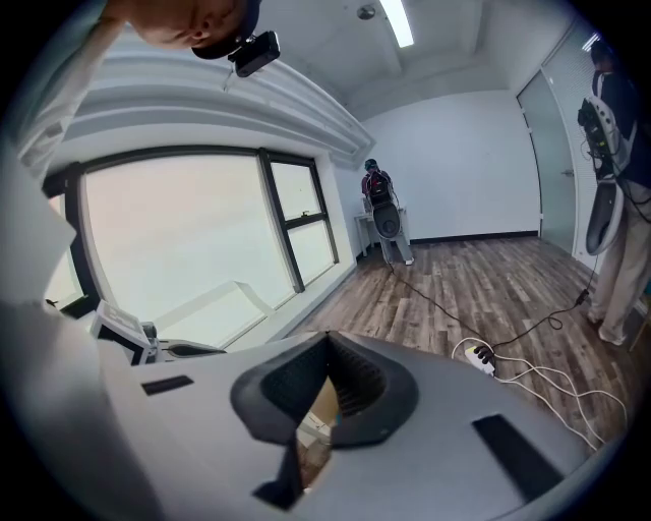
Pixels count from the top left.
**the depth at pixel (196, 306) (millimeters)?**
~979 millimeters

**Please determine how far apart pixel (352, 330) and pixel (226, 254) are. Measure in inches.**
~49.1 inches

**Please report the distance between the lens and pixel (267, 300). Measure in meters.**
~1.531 meters

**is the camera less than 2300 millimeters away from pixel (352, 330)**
Yes

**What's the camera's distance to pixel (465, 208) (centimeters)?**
~196.5 centimeters

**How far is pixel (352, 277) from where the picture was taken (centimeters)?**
~207.1 centimeters

